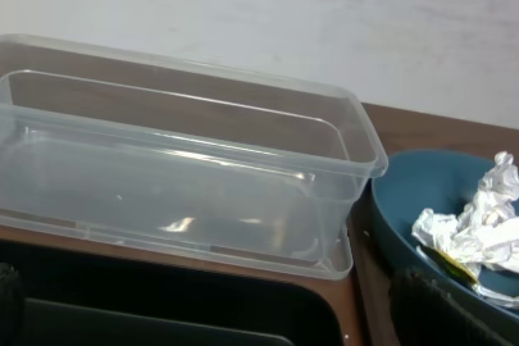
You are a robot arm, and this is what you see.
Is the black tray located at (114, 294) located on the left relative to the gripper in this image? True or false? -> True
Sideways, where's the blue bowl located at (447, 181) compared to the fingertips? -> 23.8cm right
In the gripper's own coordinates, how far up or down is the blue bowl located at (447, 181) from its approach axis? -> 14.3cm down
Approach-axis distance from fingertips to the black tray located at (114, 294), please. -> 12.3cm
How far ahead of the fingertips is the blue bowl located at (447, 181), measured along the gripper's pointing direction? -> 28.1cm
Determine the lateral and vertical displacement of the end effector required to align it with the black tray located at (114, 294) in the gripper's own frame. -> 5.8cm left and 13.1cm down
